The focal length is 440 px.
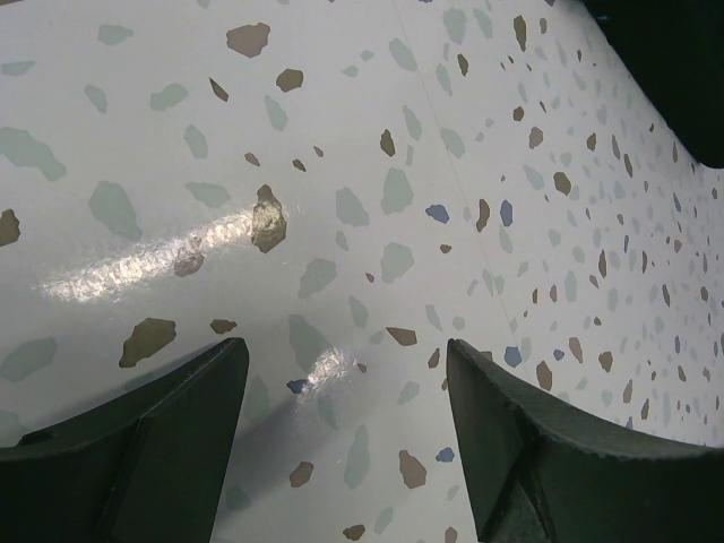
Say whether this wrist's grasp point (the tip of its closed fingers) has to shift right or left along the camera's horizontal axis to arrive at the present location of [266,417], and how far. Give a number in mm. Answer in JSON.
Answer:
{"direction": "left", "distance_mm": 28}

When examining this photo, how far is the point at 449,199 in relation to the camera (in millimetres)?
226

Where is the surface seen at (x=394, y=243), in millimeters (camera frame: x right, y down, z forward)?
(11, -14, 200)

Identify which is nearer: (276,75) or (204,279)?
(204,279)

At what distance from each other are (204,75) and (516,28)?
217mm

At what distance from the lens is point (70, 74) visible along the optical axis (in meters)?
0.131

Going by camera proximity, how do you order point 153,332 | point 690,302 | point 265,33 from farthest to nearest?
1. point 690,302
2. point 265,33
3. point 153,332

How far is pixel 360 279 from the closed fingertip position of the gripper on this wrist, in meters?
0.045

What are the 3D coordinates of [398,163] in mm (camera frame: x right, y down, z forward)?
(14, -52, 207)

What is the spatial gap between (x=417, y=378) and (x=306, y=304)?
0.215 ft

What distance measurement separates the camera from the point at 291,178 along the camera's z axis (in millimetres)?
172

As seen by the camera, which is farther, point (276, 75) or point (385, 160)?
point (385, 160)

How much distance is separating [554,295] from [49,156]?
260mm

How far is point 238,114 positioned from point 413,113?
9.1 cm

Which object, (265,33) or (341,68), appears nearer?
(265,33)

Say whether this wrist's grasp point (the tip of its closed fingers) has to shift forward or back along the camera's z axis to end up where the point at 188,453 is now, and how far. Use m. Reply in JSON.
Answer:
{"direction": "back", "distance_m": 0.050}

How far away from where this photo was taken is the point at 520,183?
26.6cm

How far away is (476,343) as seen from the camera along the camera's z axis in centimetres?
22.6

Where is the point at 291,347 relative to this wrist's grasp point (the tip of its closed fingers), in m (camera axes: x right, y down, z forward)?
(-0.021, 0.003, 0.016)

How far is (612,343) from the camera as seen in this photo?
313 mm

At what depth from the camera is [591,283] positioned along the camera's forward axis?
304 mm

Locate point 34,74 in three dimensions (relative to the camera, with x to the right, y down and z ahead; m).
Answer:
(-0.096, -0.058, 0.125)

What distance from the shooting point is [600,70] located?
35.0cm

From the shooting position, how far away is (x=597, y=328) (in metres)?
0.303

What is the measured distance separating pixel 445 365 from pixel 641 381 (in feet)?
0.712

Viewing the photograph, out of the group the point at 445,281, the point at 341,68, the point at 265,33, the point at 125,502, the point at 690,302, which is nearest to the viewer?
the point at 125,502

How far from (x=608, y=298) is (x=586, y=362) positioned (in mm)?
57
